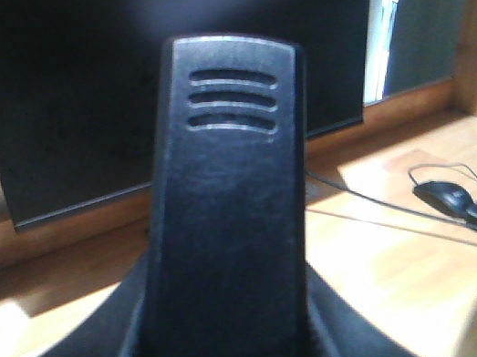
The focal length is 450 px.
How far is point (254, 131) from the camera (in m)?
0.10
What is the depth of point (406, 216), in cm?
77.5
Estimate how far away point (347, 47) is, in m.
0.67
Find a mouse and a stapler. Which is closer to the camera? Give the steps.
Mouse: at (444, 198), depth ≈ 78.1 cm
Stapler: at (227, 223), depth ≈ 9.4 cm
Comparison: 9.4 < 78.1
Answer: stapler
